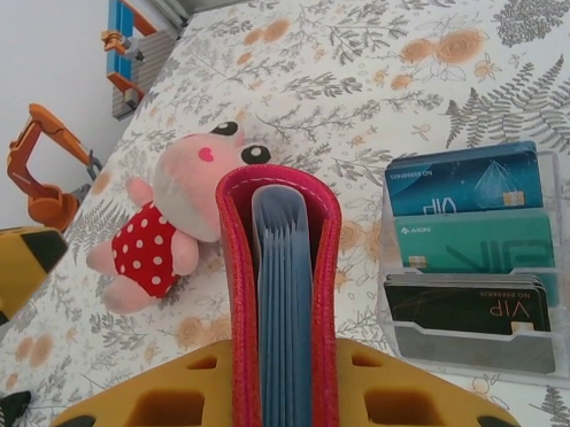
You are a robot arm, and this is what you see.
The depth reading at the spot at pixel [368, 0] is 51.1 cm.
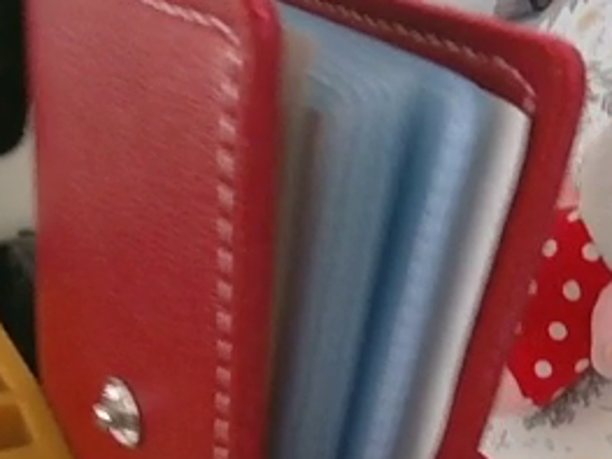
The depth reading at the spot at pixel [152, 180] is 9.3 cm.
